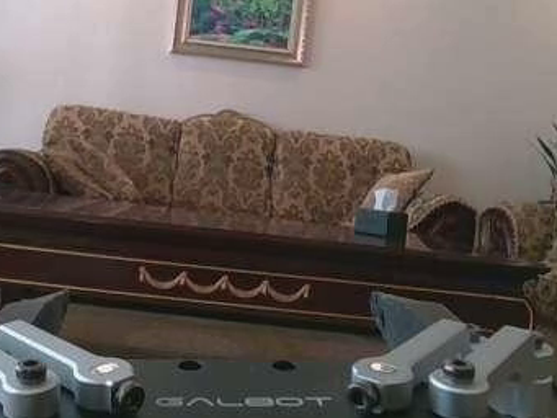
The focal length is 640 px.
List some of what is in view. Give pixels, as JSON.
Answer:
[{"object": "wrists", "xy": [54, 364]}]

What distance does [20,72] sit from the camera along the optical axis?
3557 millimetres

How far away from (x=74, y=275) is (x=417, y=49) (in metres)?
2.839

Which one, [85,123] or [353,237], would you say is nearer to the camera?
[353,237]

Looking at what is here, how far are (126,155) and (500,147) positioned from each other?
86.18 inches

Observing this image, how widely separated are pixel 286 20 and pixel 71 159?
159.9 centimetres

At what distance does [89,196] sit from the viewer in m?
2.862

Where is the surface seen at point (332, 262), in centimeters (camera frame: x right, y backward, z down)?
(13.5, -172.0, 13.6)

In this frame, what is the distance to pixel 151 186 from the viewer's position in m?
3.360

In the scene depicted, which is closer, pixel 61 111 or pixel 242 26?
pixel 61 111

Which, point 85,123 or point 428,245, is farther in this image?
point 85,123

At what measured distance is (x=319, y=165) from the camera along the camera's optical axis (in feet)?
11.454

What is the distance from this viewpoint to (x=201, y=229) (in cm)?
164.2

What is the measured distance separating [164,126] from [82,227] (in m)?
1.902

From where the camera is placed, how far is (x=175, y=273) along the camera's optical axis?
5.479 feet

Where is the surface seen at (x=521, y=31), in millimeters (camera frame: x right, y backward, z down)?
(1435, -3941, -1062)

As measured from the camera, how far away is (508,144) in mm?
3949

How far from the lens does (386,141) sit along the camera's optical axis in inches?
152.07
